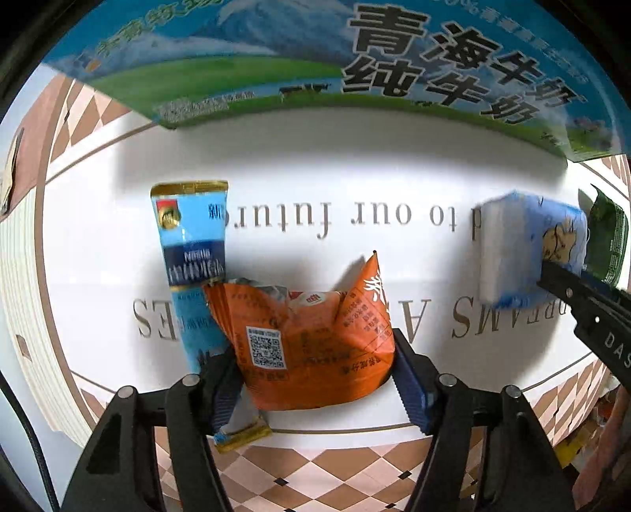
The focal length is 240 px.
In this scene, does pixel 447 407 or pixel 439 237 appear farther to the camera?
pixel 439 237

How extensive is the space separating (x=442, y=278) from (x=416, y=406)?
0.218 feet

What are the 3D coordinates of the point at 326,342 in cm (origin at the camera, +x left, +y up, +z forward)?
(-0.3, -2.5, 7.7)

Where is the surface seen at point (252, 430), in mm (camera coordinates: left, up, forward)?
(37, -92, 111)

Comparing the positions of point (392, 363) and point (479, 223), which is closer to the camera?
point (392, 363)

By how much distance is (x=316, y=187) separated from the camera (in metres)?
0.105

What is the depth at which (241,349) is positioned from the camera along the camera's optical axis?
0.080 meters

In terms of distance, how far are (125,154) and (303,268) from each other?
13.3cm

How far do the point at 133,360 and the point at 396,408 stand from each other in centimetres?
17.4

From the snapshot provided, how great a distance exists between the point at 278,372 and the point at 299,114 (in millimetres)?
112

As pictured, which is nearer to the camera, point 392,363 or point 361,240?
point 392,363

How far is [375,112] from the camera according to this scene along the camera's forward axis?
3.86 inches

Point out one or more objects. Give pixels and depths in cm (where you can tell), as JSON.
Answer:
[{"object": "blue Nestle sachet", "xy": [193, 256], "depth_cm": 9.4}, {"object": "milk carton box", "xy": [355, 63]}, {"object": "white tabletop", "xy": [355, 157], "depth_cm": 10.2}, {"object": "orange snack pouch", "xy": [311, 335], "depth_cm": 7.7}]

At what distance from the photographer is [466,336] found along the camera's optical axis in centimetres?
11.3

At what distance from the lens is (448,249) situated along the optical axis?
107 millimetres

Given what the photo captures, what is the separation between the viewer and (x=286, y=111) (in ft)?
0.325

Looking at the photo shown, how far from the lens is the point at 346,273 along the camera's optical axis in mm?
110

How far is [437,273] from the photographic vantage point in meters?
0.109
